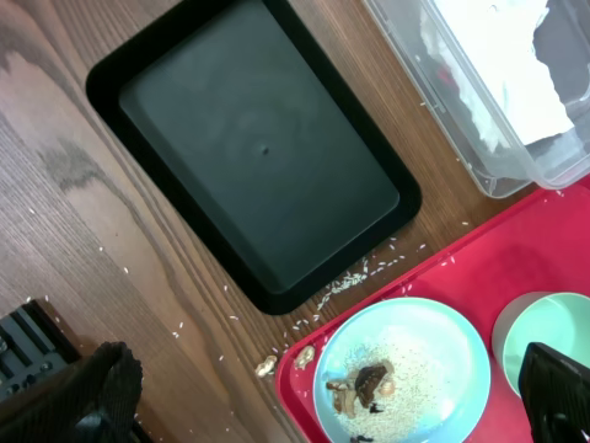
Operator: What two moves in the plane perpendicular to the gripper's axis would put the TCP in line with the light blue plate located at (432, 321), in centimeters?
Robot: Shift 10.8 centimeters to the right and 20.8 centimeters down.
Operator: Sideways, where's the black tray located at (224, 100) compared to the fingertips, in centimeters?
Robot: 10.4 centimeters to the left, approximately.
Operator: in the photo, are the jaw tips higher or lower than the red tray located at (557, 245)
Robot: The jaw tips are lower in the photo.
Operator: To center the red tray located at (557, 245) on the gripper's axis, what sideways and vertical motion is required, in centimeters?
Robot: The alignment correction needed for the red tray located at (557, 245) in the gripper frame is 24.8 centimeters to the right and 14.1 centimeters down.
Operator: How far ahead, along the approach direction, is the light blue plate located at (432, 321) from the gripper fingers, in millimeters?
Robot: 262 millimeters from the fingertips.
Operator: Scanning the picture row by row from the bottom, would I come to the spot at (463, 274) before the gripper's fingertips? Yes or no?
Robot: No.
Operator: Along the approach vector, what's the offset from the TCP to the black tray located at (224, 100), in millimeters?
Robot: 330 millimeters along the approach axis.
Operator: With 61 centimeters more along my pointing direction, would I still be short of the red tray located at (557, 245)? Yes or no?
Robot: no
